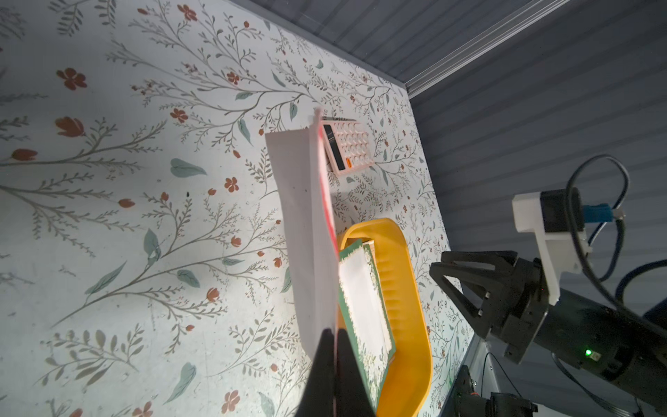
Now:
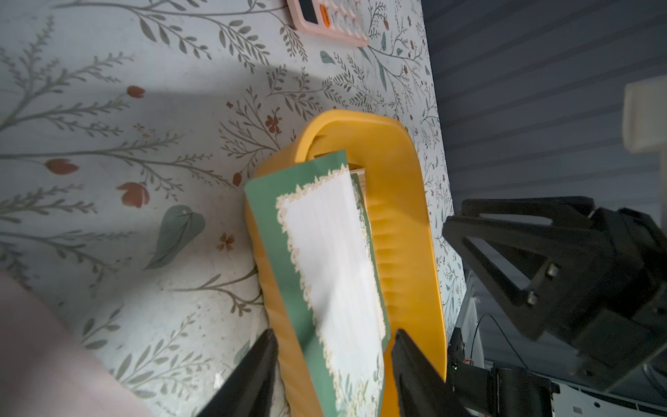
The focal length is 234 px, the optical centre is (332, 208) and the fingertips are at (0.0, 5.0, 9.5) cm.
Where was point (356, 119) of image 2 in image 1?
[368, 224]
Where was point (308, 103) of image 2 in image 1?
[341, 207]
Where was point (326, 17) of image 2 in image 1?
[349, 163]
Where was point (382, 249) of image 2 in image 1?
[387, 290]
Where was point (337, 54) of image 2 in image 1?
[355, 175]
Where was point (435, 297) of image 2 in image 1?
[421, 319]
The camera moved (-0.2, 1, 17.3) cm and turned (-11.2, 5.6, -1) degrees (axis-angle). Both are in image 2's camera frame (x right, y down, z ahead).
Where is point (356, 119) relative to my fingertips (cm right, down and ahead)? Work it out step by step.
In image 1: (368, 224)
Lens distortion: small, but non-square pixels can throw off triangulation
Depth ≈ 13.9 cm
Right of the camera ≈ 1.4 cm
Down from the camera ≈ -5.0 cm
From the fingertips = (right, down, depth) − fingertips = (1.4, -5.0, 13.9) − (0.0, 5.0, 9.5) = (1.4, -10.0, 4.4) cm
Between the fingers? no
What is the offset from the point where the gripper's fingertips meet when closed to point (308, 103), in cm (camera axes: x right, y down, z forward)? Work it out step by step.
In image 1: (341, 207)
Lens distortion: small, but non-square pixels can throw off triangulation
Depth ≈ 20.3 cm
Right of the camera ≈ -2.1 cm
Down from the camera ≈ -8.5 cm
From the fingertips = (right, down, depth) − fingertips = (-2.1, -8.5, 20.3) − (0.0, 5.0, 9.5) = (-2.1, -13.5, 10.8) cm
Between the fingers? no
